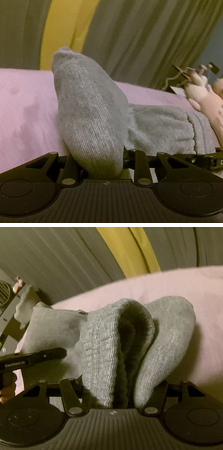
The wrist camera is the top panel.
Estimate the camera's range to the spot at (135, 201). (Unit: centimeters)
The depth is 4.7 centimeters.
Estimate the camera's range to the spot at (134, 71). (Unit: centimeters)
The depth is 131.3 centimeters.
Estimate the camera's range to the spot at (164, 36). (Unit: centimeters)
The depth is 106.2 centimeters.
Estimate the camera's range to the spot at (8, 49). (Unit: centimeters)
The depth is 72.6 centimeters.
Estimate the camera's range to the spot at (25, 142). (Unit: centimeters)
The depth is 21.6 centimeters.
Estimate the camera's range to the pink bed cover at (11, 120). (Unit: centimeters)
The depth is 22.9 centimeters.
